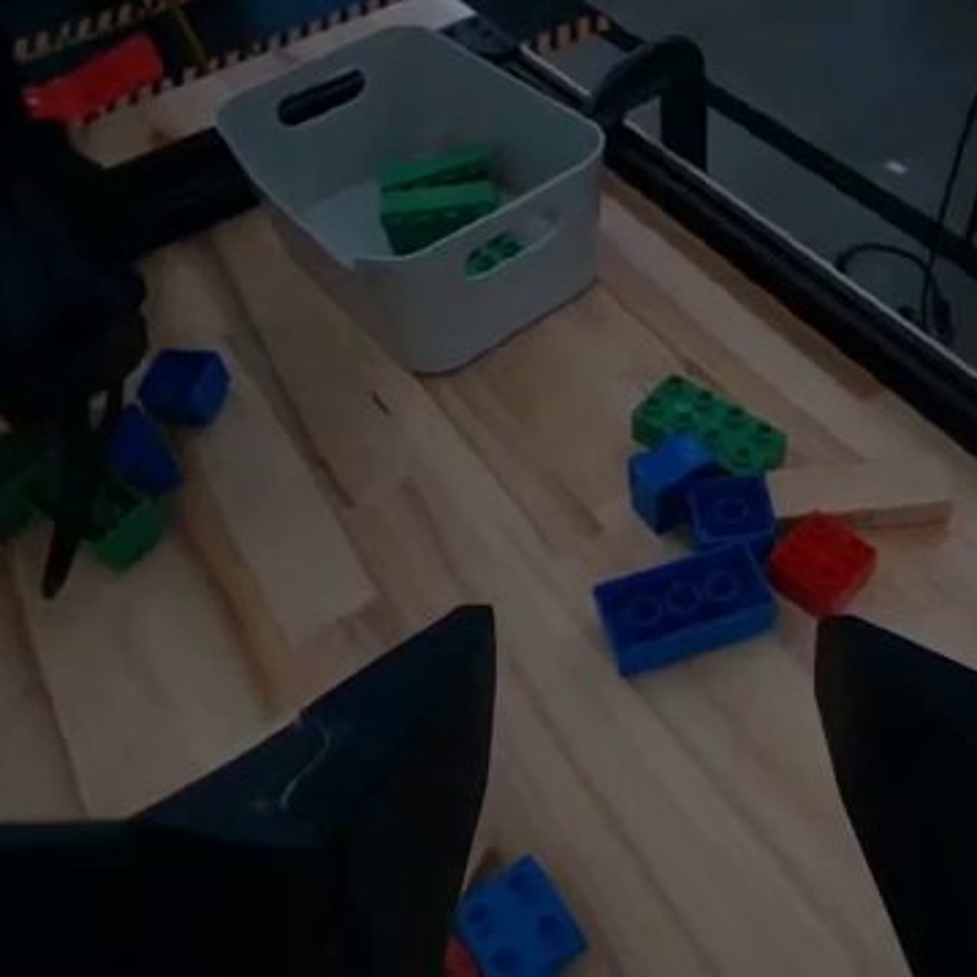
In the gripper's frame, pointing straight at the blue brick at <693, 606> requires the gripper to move down.
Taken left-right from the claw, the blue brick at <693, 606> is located 1.2 inches right.
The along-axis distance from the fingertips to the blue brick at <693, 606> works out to 8.1 inches.
